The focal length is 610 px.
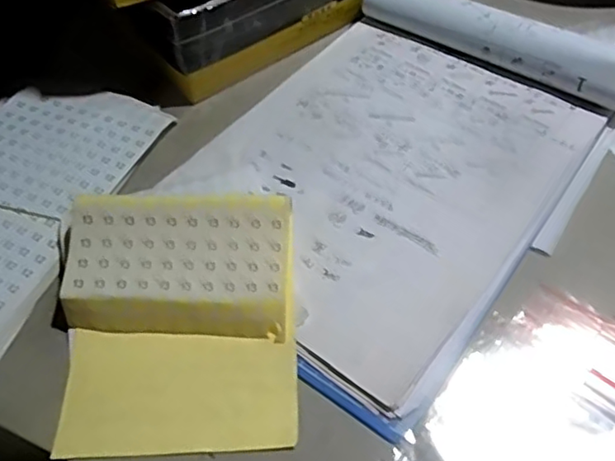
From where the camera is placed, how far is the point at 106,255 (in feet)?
1.13

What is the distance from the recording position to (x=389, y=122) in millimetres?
432

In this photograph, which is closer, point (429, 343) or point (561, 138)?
point (429, 343)

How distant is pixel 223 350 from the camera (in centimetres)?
33.8

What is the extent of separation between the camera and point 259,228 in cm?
34.7

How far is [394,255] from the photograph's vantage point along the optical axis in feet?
1.21

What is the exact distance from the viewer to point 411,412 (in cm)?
31.3

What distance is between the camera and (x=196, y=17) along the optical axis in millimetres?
411

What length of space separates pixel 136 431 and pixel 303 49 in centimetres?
31.4

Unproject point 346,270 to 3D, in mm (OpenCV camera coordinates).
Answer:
(23, 24, 365)

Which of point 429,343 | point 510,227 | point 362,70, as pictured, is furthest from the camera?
point 362,70

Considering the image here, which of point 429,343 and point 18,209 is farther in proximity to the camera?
point 18,209

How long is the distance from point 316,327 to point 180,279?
0.08 meters

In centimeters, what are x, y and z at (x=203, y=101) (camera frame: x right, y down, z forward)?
(-7.8, -9.8, 46.0)

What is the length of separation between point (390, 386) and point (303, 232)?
0.367ft

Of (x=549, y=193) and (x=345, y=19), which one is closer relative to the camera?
(x=549, y=193)

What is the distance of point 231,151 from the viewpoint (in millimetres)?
419

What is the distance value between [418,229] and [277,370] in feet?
0.41

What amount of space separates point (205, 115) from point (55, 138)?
0.347ft

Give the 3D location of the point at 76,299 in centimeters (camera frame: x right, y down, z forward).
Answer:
(-12.5, 3.7, 33.5)

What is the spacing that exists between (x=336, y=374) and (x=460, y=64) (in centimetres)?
26.0

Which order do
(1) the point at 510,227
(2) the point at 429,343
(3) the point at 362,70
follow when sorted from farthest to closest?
(3) the point at 362,70 → (1) the point at 510,227 → (2) the point at 429,343

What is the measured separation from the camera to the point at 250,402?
0.32m
